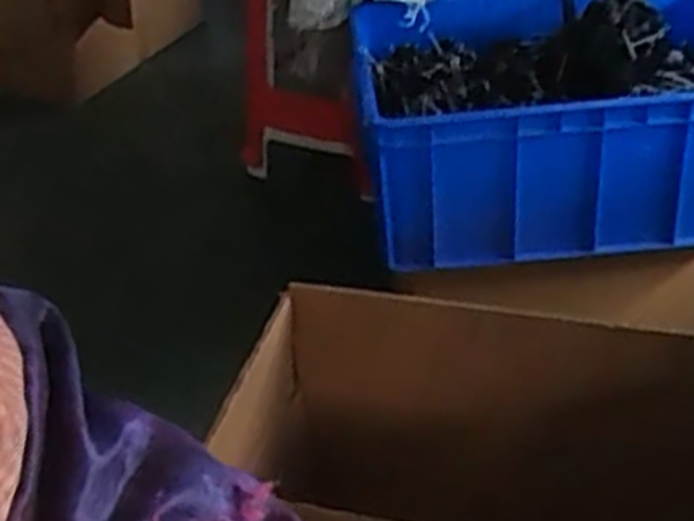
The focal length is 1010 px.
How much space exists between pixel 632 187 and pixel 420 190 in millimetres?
298

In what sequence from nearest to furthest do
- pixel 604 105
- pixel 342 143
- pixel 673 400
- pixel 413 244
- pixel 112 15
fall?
pixel 673 400, pixel 604 105, pixel 413 244, pixel 342 143, pixel 112 15

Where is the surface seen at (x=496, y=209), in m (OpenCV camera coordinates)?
(0.209, -0.071, 1.405)

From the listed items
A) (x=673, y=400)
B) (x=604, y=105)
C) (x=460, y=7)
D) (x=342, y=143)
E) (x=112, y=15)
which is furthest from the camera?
(x=112, y=15)

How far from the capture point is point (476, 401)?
48.47 inches

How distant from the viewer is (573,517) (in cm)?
126.5

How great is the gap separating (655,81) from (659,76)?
0.012 m

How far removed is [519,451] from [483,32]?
0.715 m

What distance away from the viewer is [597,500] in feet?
4.080

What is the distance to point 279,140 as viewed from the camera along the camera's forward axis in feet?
7.759

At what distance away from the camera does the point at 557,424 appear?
1.213 meters

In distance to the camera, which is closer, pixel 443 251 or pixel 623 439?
pixel 623 439

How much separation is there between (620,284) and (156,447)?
1.374 m

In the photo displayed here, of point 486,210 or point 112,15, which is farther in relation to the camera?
point 112,15

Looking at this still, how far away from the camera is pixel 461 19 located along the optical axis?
1622 millimetres

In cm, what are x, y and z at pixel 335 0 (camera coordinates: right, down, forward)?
(-1.9, -43.9, 169.4)

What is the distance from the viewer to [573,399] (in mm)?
1186

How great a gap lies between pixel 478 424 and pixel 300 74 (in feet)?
3.758

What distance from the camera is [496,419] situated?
4.062 ft

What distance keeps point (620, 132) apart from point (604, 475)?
448 mm

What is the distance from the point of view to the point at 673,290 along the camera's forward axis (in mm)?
1669

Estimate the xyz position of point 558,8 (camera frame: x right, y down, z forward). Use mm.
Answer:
(334, -397, 1575)

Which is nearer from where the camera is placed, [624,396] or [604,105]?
[624,396]
